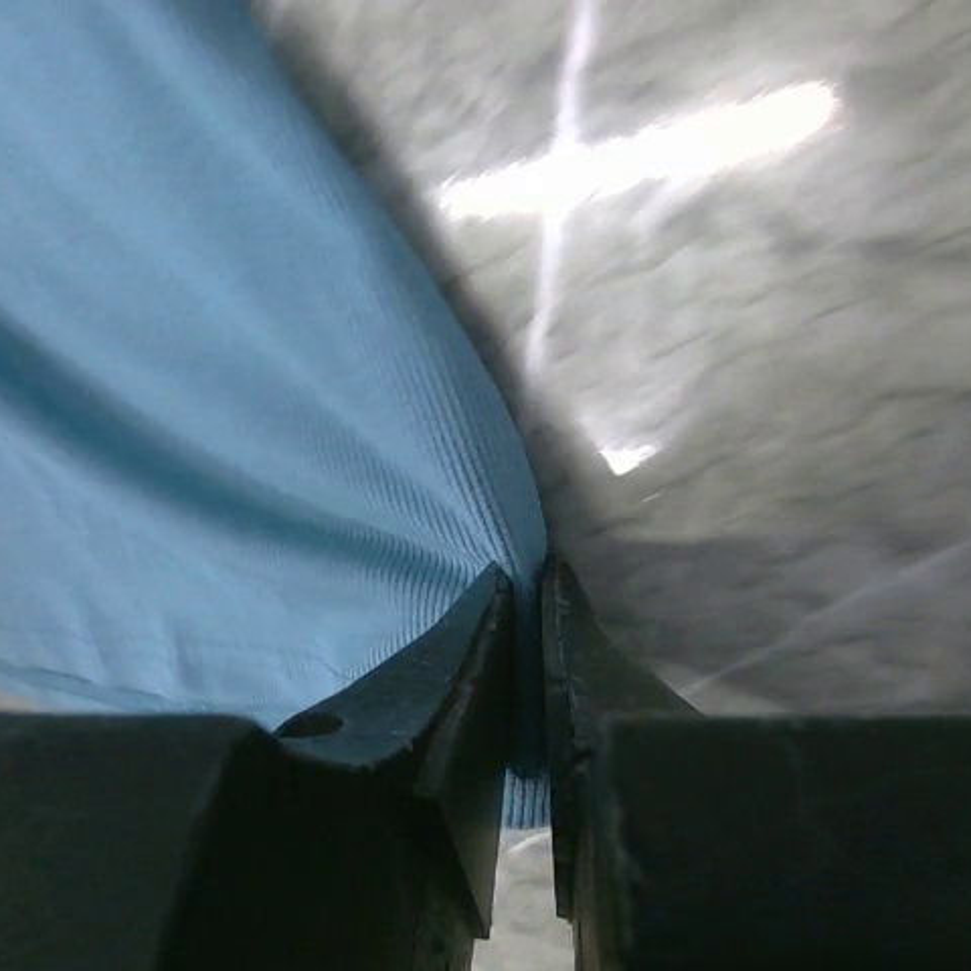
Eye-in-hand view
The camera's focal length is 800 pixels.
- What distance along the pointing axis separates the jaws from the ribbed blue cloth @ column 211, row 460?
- roughly 44 millimetres
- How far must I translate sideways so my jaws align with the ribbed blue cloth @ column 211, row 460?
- 79 millimetres left
